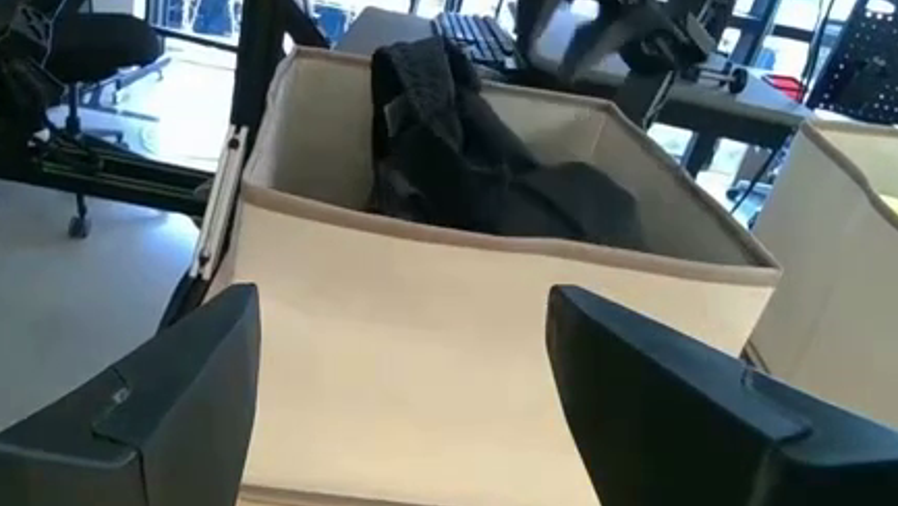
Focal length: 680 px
For the next grasp on the dark garment located at <463, 181>, shift left or shift right?
I'd say right.
How much further along its pointing direction must the tool tip go to reach the level of the dark garment located at <463, 181>?
It's 32.3 cm.
